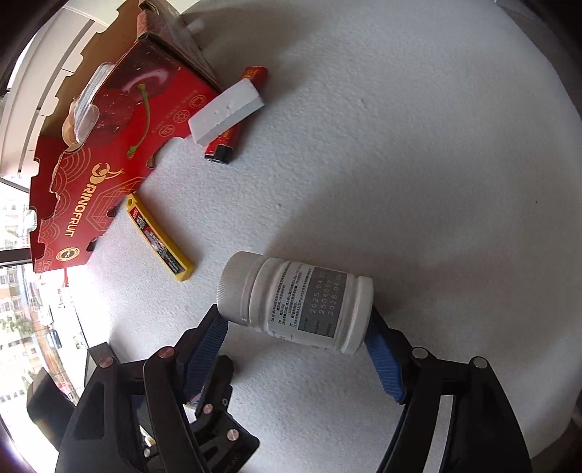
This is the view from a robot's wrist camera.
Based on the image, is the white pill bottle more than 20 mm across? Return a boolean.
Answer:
True
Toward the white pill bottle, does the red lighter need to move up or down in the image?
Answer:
down
